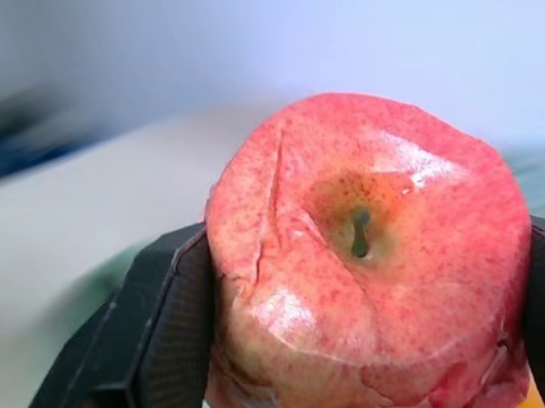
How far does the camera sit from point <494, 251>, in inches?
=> Approximately 3.1 in.
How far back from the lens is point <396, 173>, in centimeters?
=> I'd estimate 9.0 cm.
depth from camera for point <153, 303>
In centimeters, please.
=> Depth: 6.7 cm.
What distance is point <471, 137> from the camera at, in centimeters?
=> Somewhere near 9.4 cm.
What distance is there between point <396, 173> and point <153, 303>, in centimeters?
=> ~4.8 cm
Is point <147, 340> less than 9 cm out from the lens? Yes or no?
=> Yes.
